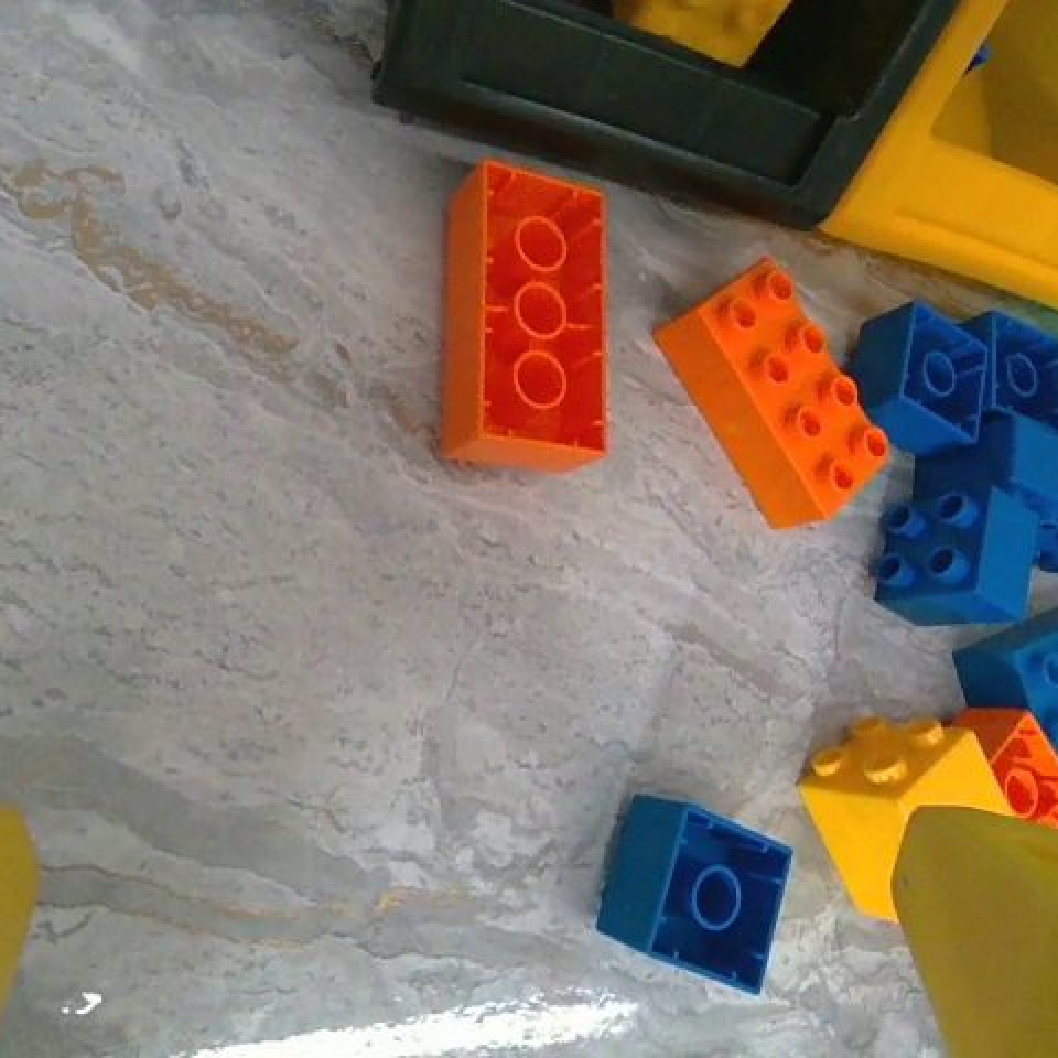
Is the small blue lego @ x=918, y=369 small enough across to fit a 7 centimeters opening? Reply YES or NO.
YES
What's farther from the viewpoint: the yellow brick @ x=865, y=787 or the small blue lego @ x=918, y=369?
I'd go with the small blue lego.
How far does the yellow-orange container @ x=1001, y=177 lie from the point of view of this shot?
Maybe 22.6 centimeters.
